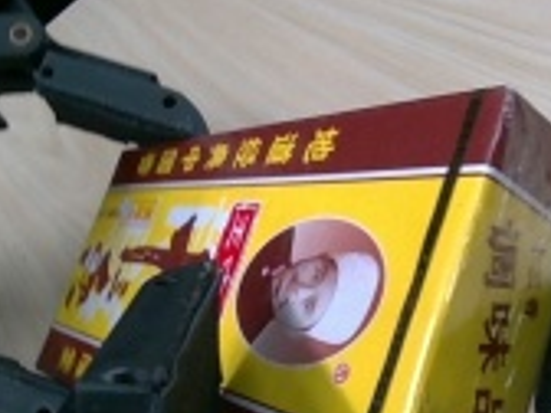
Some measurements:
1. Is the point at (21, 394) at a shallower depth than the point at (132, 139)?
yes
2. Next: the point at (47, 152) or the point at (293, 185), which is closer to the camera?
point at (293, 185)
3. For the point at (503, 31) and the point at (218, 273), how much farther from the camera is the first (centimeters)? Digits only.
14.5
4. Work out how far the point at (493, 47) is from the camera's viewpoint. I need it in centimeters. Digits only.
25.4
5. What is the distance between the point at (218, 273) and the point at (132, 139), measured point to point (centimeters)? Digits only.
6.4
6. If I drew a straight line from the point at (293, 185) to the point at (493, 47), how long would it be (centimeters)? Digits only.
16.3
